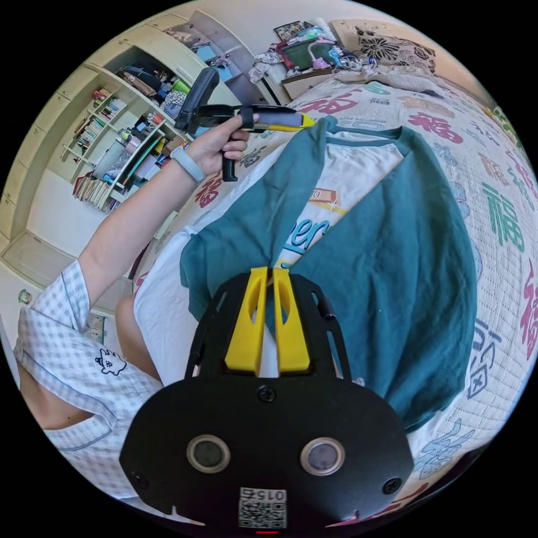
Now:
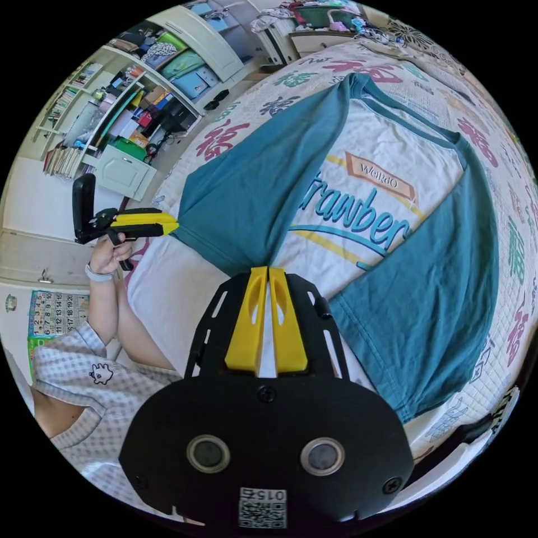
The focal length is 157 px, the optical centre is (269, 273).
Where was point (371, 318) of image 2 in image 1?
hidden
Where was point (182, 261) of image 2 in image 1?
[173, 278]
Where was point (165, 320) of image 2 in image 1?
[154, 323]
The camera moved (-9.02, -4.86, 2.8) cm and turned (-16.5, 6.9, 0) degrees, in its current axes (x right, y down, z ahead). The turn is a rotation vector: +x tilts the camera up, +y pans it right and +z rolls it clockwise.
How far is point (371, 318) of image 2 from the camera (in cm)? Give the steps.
Same point in image 1: hidden, so can't triangulate
Depth by eye ≈ 12.4 cm
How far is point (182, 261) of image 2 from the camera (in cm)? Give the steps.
Same point in image 1: (173, 278)
Lens distortion: too large to triangulate
Depth by eye ≈ 21.4 cm
